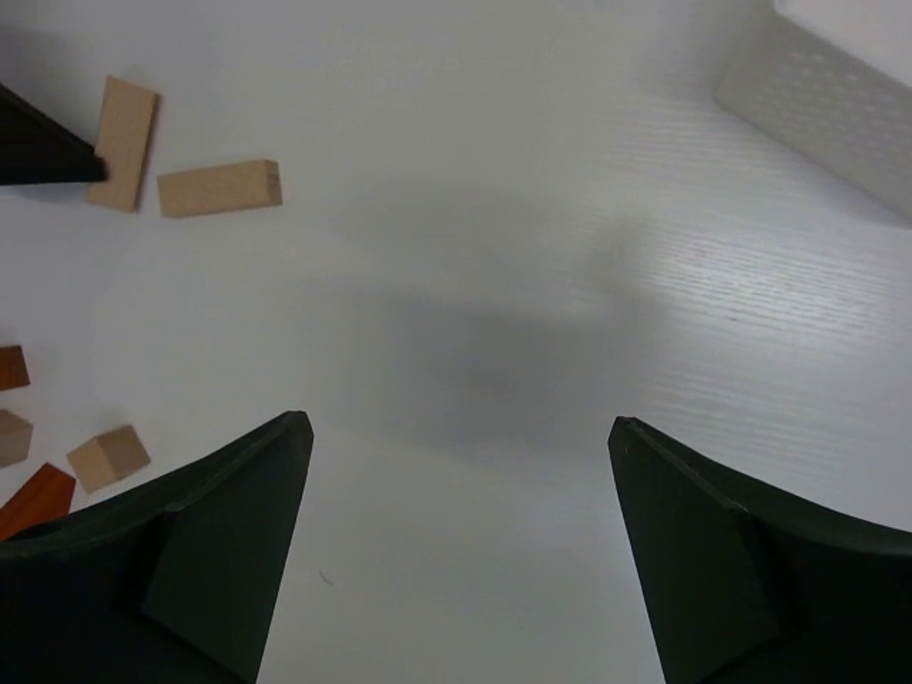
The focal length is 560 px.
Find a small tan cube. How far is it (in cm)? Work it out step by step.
Location: (111, 455)
Endpoints: (97, 436), (119, 479)
Size in pixels = sqrt((119 - 97)^2 + (479 - 436)^2) = 48 px
Real size ≈ 3.1 cm
Distance = focal length * real size / size in pixels = 560 * 3.1 / 48 = 36.2 cm
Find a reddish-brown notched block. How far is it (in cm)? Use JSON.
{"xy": [43, 499], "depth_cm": 39.0}
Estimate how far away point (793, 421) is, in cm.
27.3
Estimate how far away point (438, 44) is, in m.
0.291
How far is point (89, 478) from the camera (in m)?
0.355
